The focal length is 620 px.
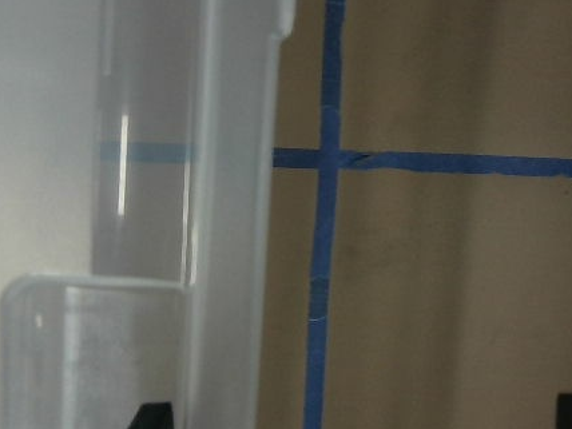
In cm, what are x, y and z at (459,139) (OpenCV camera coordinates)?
(8.8, -3.8, 31.1)

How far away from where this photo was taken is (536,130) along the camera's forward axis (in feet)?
1.020

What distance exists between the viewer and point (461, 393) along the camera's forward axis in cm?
33.5

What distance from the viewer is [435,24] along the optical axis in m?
0.300

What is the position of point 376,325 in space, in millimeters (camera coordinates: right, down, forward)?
(47, 58, 327)

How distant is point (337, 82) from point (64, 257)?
0.156 metres

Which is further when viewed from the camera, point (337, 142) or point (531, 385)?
point (531, 385)

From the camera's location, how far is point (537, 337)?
33.1 cm

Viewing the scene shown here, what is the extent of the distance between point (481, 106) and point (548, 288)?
0.104 meters

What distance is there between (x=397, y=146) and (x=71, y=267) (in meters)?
0.170

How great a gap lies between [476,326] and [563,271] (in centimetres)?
5.5

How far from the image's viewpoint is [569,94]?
0.308m

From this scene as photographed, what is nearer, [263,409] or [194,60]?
[194,60]

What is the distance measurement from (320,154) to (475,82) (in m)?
0.086

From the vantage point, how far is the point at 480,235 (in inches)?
12.60

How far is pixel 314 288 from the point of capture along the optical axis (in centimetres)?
32.2

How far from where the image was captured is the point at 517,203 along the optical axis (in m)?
0.318

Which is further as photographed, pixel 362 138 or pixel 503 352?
pixel 503 352

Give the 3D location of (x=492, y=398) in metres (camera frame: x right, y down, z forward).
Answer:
(0.112, 0.100, 0.337)

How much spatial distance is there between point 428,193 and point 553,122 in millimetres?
74

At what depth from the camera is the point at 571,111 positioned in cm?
31.0
